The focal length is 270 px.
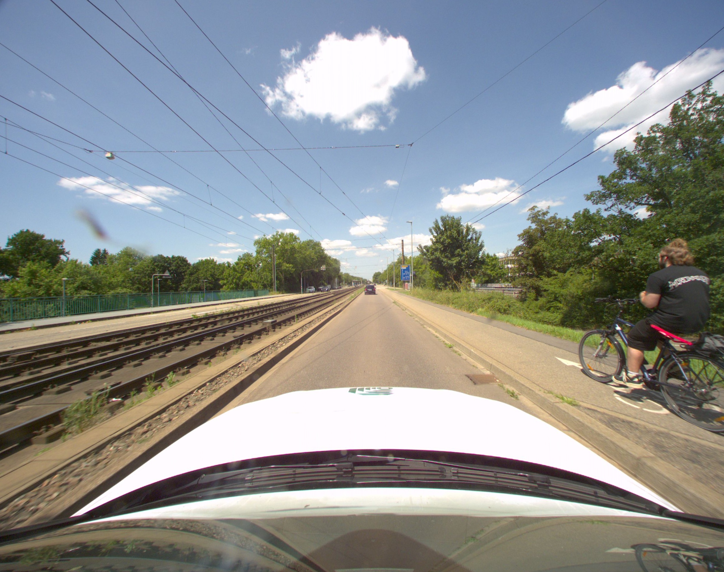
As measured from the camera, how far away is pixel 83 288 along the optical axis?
3978 cm

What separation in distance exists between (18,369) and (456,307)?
14289 millimetres

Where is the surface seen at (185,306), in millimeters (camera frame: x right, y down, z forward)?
(-16946, 2067, 25349)

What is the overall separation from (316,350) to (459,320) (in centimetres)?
563

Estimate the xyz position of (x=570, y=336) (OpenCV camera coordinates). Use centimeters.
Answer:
(462, 117, 615)

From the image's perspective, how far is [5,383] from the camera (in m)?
4.68

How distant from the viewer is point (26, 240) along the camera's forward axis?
65028mm

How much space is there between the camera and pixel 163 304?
26525mm

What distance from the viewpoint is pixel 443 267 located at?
64.5ft

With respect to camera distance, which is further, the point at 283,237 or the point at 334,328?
the point at 283,237

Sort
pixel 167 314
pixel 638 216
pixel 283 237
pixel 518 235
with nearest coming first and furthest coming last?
pixel 638 216
pixel 167 314
pixel 518 235
pixel 283 237

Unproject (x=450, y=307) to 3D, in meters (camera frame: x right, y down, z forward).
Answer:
(4.46, 1.24, 14.54)

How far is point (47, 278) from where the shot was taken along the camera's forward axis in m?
38.9

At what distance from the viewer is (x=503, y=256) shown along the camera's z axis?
66.2 metres

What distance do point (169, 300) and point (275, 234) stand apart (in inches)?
1550

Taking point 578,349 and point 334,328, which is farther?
point 334,328

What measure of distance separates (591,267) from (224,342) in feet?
56.0

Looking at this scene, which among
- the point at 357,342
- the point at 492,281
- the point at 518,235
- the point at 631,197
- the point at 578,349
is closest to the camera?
the point at 578,349

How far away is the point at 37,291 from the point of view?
122 ft

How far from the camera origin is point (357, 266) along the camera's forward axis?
6126 centimetres

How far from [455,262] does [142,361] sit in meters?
16.5

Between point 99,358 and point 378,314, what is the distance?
10.5 meters

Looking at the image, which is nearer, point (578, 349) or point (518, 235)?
point (578, 349)
